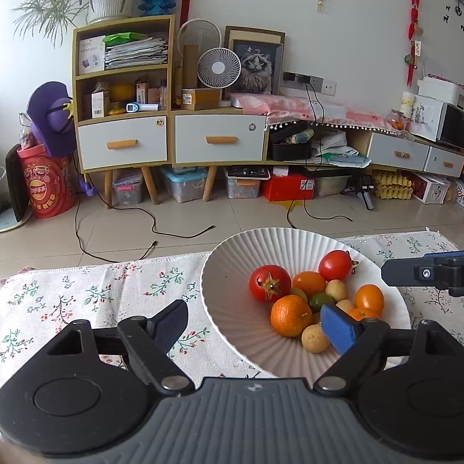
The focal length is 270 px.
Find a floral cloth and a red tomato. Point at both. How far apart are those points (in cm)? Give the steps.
Floral cloth: at (35, 303), depth ≈ 23.1 cm
Red tomato: at (269, 284), depth ≈ 22.8 cm
Difference across the image ≈ 27.6 cm
Depth difference = 23.1 - 22.8 = 0.3 cm
Total distance = √(difference across the image² + depth difference²) = √(27.6² + 0.3²) = 27.6 cm
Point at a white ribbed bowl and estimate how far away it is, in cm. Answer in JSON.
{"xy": [241, 319], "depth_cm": 21.6}
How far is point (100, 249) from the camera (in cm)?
82.1
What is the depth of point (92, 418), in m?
0.040
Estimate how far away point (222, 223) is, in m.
1.019
